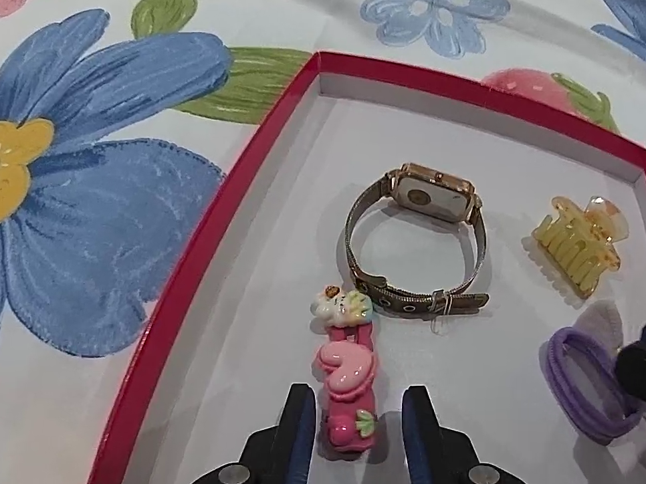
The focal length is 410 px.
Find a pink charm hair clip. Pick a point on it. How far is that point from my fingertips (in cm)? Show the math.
Where the fingertips would meet: at (356, 402), depth ≈ 13.1 cm
Pink charm hair clip: at (348, 361), depth ≈ 13.1 cm
Forward = object depth − fingertip depth = 13.1 − 13.1 = 0.0 cm
Right of the fingertips ≈ -0.3 cm
Down from the fingertips ≈ -1.3 cm
Straight-line distance = √(forward² + right² + down²) = √(0.0² + (-0.3)² + (-1.3)²) = 1.3 cm
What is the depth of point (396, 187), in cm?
17.1
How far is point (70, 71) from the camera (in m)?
0.18
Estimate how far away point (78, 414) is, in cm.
11.1
